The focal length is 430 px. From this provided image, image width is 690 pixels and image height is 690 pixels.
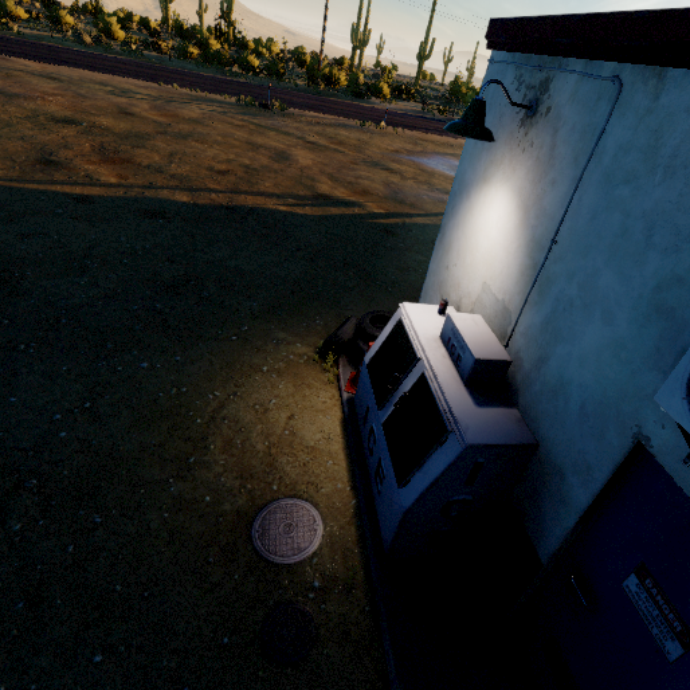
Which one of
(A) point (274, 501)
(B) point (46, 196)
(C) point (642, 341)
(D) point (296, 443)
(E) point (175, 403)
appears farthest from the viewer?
(B) point (46, 196)

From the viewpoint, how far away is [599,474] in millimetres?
2651

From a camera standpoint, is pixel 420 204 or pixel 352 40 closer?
pixel 420 204

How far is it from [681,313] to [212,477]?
4.21 meters

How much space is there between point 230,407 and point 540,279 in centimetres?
378

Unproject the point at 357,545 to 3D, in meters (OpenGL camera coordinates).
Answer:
(0.13, -1.85, -4.08)

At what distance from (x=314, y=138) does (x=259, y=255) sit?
502 inches

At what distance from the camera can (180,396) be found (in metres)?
5.45

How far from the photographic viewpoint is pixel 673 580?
222 centimetres

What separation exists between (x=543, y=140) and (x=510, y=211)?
0.64 m

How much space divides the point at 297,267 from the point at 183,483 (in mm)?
5245

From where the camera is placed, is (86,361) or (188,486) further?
(86,361)

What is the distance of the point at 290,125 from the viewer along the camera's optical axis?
68.1 feet

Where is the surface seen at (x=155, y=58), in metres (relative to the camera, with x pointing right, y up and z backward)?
(-13.90, 21.13, -31.78)

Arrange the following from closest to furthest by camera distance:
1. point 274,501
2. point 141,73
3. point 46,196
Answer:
1. point 274,501
2. point 46,196
3. point 141,73

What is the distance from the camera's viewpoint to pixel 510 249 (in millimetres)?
3731

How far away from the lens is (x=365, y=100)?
34.5 meters

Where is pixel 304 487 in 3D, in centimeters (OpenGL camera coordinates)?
(-40, -146, -453)

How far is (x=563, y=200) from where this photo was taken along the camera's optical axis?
306 centimetres

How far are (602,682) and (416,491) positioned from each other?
62.6 inches

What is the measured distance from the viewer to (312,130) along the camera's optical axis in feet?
67.5

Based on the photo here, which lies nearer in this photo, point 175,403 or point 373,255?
point 175,403

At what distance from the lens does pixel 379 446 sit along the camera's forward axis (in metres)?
4.27
